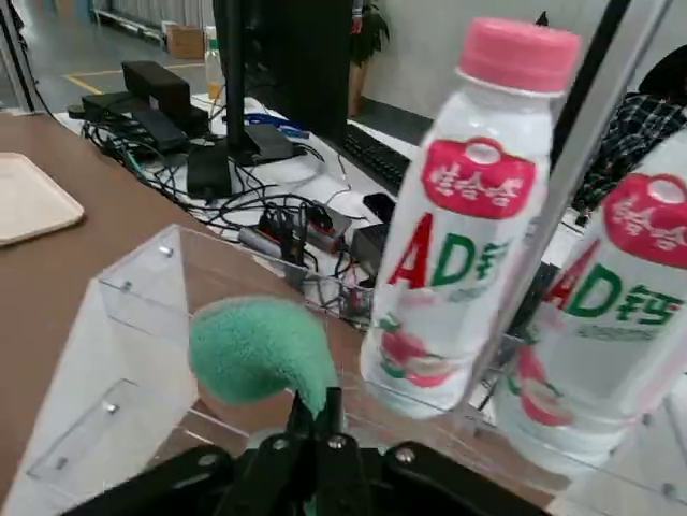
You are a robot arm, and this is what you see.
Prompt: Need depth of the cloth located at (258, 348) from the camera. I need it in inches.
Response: Approximately 5.7 in.

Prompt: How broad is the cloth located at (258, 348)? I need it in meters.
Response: 0.053 m or so.

